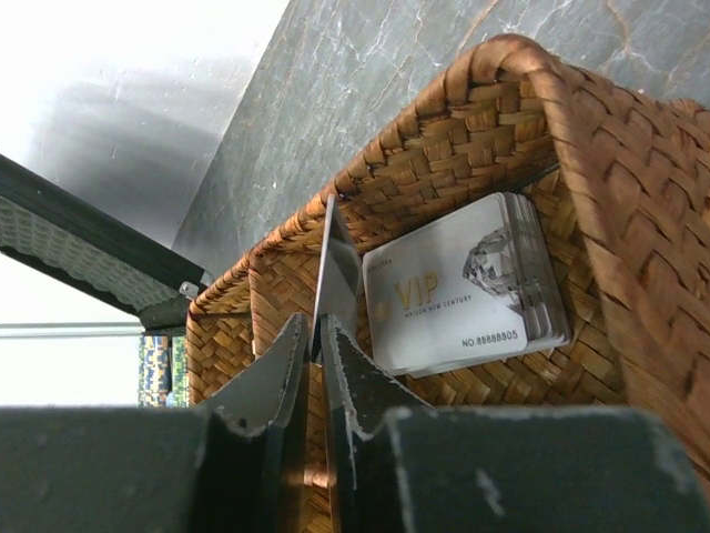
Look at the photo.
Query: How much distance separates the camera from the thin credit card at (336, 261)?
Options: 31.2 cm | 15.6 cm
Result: 15.6 cm
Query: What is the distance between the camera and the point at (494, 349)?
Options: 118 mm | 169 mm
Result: 169 mm
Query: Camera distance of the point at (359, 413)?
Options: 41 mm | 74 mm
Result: 74 mm
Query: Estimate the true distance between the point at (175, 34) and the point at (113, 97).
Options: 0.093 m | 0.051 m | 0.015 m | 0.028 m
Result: 0.093 m
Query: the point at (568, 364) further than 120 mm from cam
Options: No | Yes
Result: Yes
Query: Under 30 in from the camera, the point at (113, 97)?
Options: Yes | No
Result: Yes
